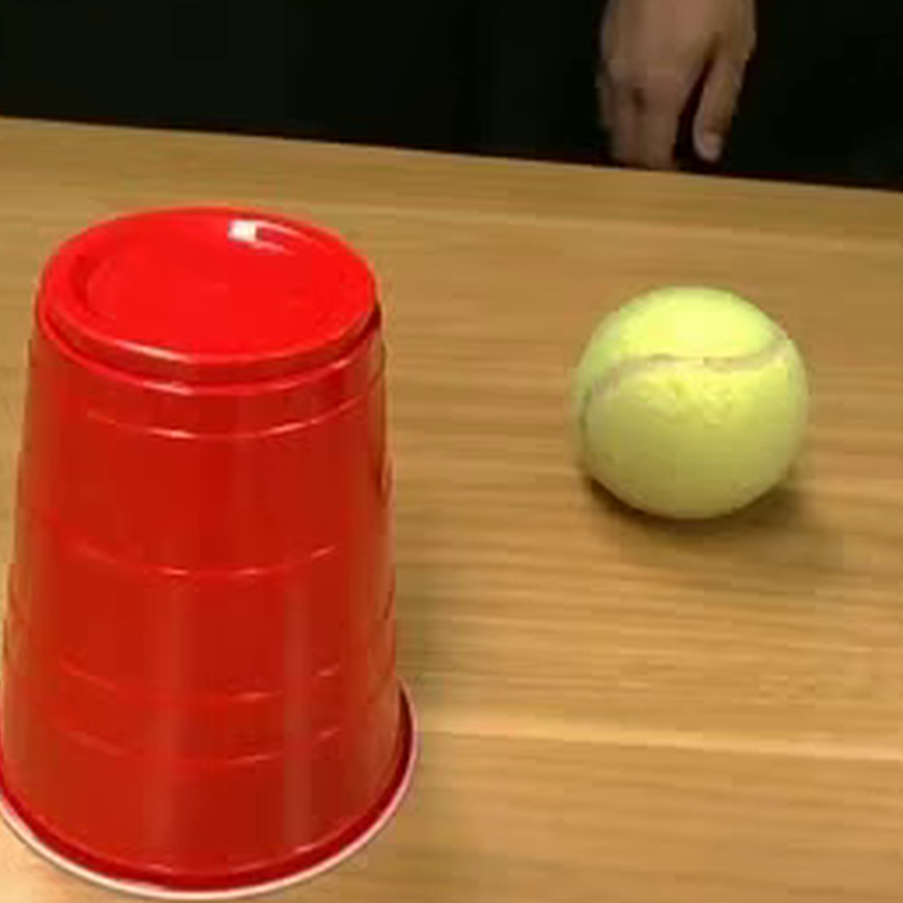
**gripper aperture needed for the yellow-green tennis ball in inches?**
2.4

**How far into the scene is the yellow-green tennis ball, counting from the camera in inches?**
14.0

